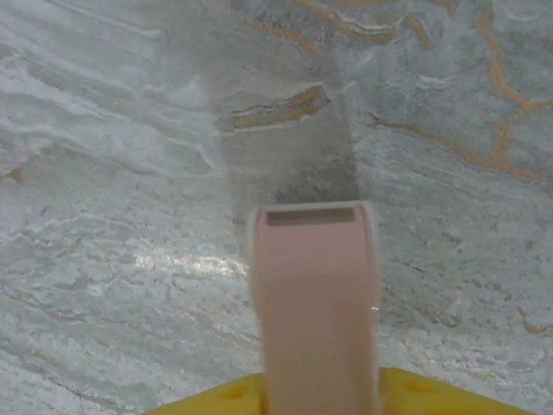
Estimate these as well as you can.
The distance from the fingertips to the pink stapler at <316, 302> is 3 centimeters.
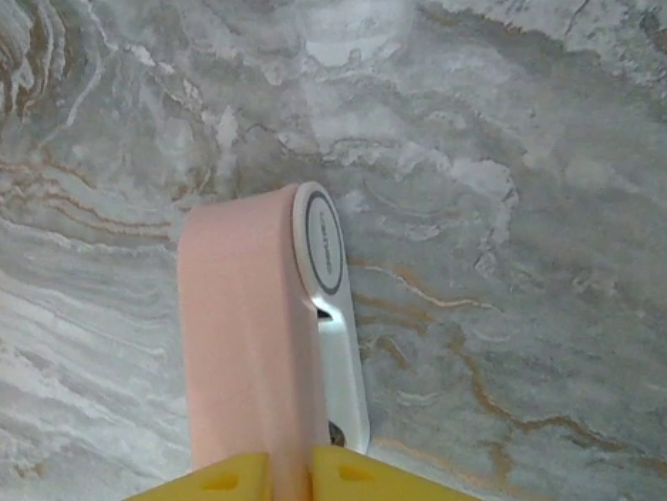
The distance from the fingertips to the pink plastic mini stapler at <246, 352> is 2 centimeters.
